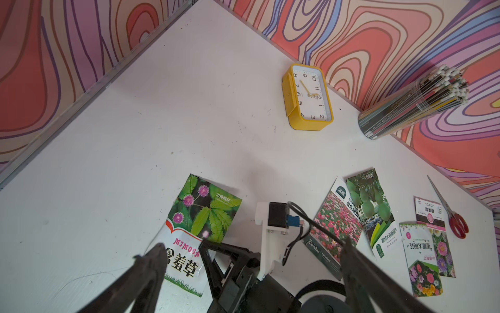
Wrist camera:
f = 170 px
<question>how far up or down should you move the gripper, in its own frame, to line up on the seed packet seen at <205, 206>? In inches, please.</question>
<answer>5.0 in down.</answer>
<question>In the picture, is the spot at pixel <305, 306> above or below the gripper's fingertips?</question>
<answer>Below.</answer>
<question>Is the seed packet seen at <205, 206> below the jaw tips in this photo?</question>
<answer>No.</answer>
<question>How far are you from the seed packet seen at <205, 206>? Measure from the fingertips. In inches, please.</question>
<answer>Around 8.9 in.</answer>
